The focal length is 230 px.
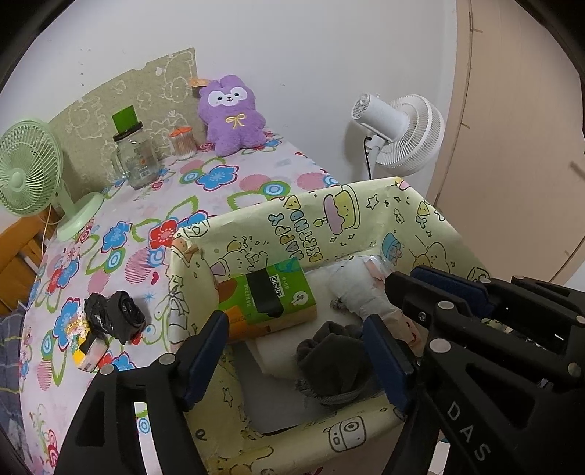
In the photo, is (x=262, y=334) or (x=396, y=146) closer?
(x=262, y=334)

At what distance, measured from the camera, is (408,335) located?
136 mm

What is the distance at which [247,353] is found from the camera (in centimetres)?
16.6

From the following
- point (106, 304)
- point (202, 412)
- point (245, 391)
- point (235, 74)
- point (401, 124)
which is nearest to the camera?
point (202, 412)

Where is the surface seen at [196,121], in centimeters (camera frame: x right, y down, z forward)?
(-25.5, -31.4, 50.7)

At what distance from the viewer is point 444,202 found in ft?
3.328

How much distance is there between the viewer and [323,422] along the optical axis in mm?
91

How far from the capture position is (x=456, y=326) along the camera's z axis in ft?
0.191

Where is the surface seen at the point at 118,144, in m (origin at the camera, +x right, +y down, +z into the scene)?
(-0.363, -0.205, 0.340)

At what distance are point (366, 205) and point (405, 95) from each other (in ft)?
2.725

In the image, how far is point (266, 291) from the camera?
0.536 ft

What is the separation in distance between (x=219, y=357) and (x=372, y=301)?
11.2 centimetres

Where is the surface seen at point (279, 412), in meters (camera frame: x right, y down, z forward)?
(-0.010, 0.130, 0.132)

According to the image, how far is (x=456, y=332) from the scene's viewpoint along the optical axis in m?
0.057

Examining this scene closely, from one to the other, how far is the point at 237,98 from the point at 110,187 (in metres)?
0.414

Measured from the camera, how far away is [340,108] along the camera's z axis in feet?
2.152

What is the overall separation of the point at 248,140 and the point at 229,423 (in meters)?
0.494

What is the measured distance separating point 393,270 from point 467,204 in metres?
1.013

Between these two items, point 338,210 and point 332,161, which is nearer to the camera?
point 338,210

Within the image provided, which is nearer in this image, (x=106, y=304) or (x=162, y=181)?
(x=106, y=304)

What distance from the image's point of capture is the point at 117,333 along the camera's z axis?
6.51 inches

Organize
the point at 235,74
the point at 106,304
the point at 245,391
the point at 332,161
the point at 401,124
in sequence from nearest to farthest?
the point at 245,391 < the point at 106,304 < the point at 235,74 < the point at 401,124 < the point at 332,161

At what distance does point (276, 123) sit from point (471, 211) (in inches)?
37.90
